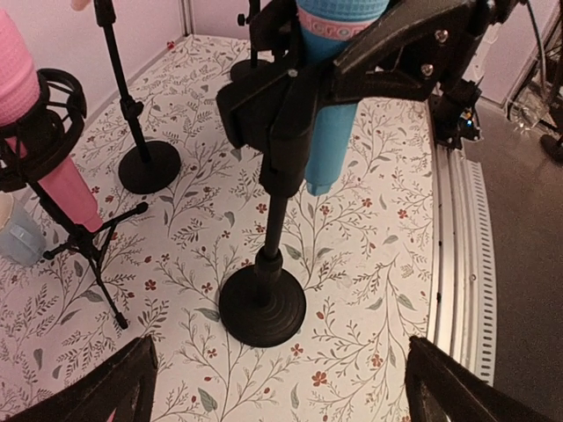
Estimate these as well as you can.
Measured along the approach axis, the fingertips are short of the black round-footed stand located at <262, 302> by 20.4 centimetres.
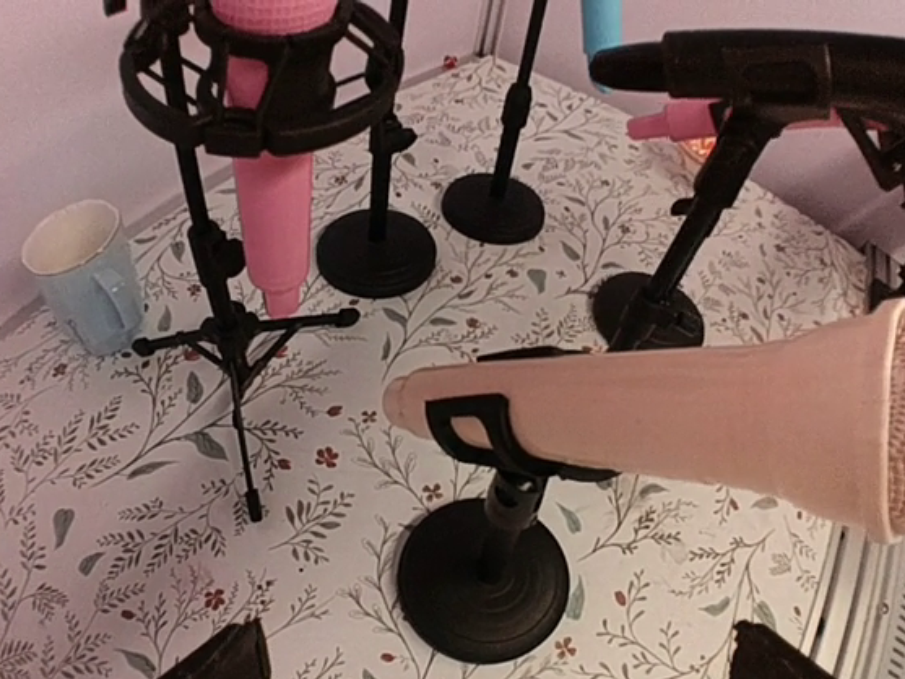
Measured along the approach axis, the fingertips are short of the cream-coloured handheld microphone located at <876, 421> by 0.6 centimetres.
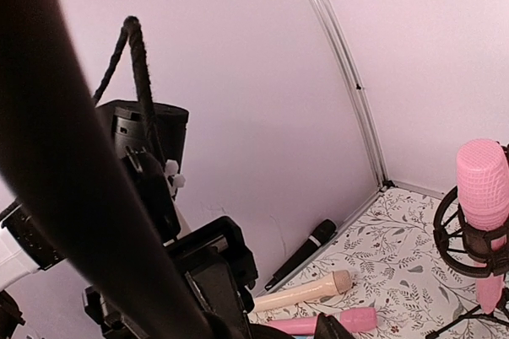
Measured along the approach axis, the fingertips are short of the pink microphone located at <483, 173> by 6.4 centimetres.
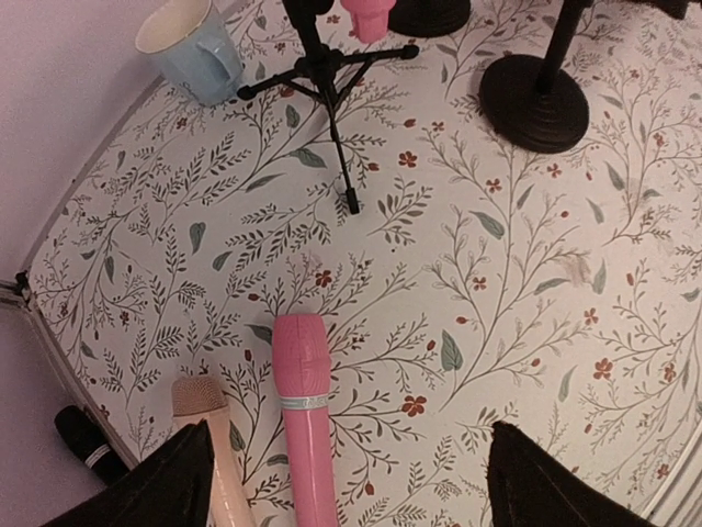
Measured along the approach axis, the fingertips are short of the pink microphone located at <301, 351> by 14.3 centimetres.
